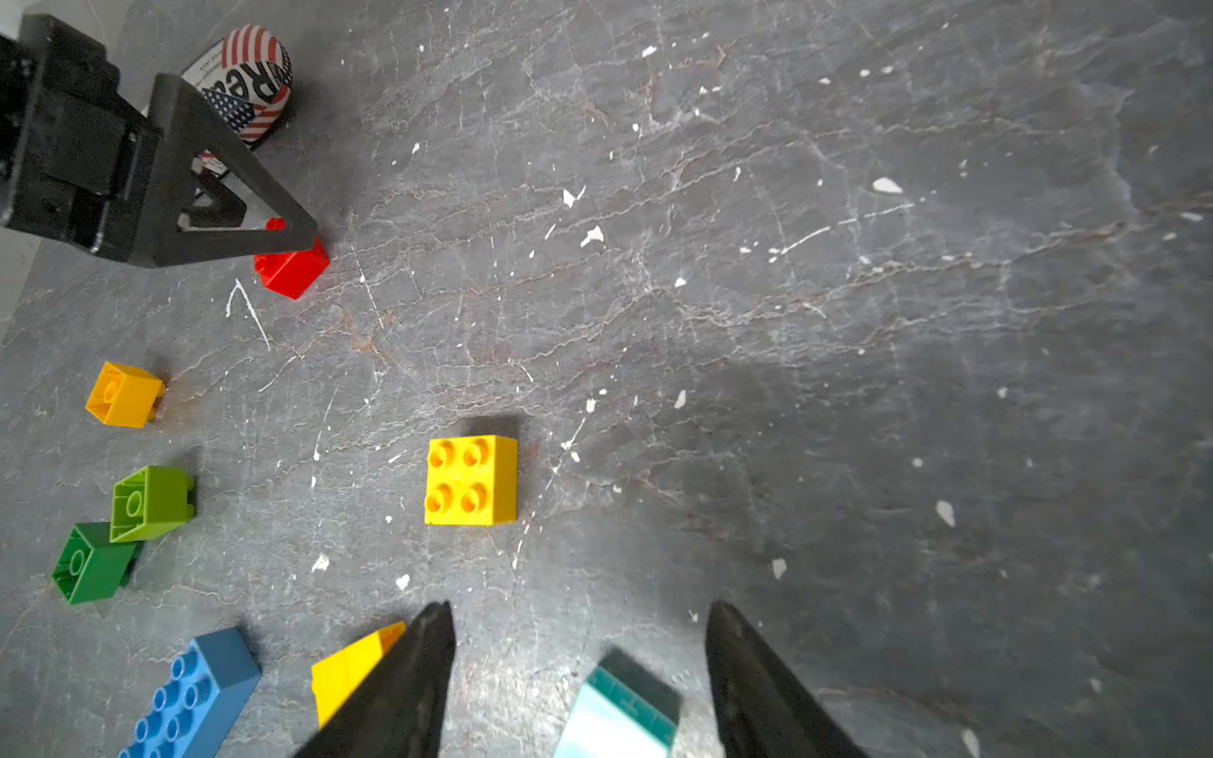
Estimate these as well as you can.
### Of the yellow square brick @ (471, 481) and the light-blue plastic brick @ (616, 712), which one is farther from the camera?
yellow square brick

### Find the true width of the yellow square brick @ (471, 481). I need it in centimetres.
3.6

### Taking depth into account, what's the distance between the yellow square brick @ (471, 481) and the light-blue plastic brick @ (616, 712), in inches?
3.5

